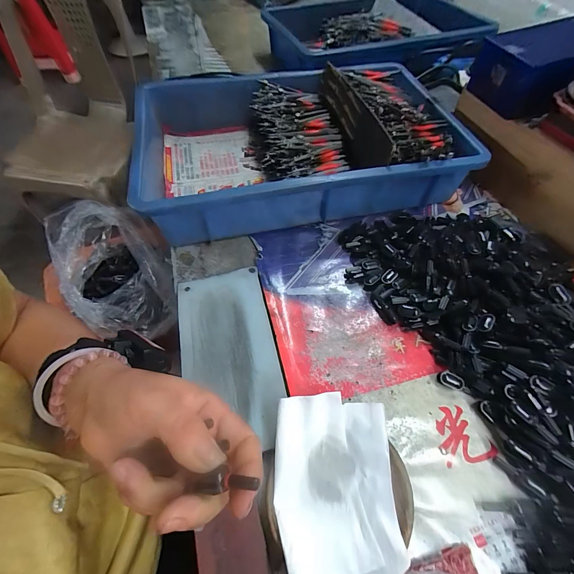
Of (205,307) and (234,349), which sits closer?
(234,349)

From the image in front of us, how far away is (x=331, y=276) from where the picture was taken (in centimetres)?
36.7

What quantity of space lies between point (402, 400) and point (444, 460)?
59mm

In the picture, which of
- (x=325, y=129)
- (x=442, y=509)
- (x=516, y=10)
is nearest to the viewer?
(x=442, y=509)

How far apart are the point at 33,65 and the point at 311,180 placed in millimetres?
1241

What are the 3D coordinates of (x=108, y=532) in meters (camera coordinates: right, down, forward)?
(-0.164, 0.226, 0.275)

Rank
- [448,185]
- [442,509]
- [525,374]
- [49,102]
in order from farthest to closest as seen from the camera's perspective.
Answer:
[49,102] → [448,185] → [525,374] → [442,509]

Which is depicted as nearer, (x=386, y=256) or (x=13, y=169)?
(x=386, y=256)

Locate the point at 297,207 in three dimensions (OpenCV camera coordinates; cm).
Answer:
(1.5, -10.0, 38.5)

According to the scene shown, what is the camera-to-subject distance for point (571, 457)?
0.737 ft

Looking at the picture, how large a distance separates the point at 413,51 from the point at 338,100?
27.0 cm

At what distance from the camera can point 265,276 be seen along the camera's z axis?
36.2cm

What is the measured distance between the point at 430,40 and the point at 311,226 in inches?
19.55

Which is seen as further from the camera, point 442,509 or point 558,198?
point 558,198

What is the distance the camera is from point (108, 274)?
56.5 centimetres

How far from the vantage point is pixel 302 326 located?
327mm

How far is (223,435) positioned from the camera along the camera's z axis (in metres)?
0.183

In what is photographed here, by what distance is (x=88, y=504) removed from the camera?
269 millimetres

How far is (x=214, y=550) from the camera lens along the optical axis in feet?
0.724

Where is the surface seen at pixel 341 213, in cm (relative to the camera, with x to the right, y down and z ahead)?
(7.4, -9.9, 40.6)

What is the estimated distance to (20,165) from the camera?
0.957m

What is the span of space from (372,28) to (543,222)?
55.3 centimetres

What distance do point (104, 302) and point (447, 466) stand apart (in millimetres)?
545
